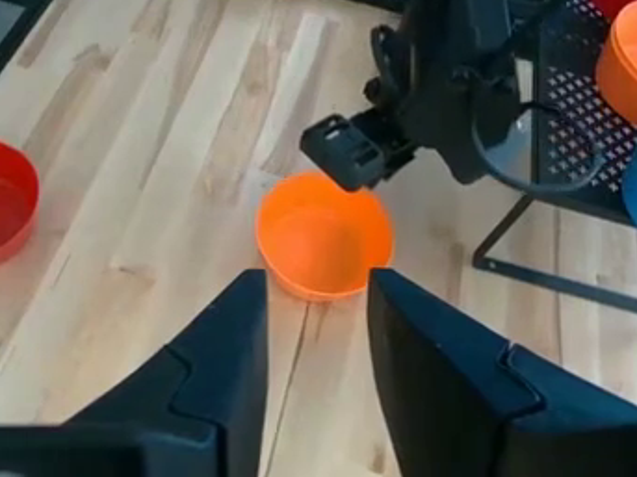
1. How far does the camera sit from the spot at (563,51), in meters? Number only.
0.547
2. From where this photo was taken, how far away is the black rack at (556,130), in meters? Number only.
0.498
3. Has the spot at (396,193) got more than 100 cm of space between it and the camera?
no
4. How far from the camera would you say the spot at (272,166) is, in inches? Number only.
23.4
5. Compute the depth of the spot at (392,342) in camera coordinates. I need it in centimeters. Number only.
9.4
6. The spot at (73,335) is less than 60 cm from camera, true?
yes
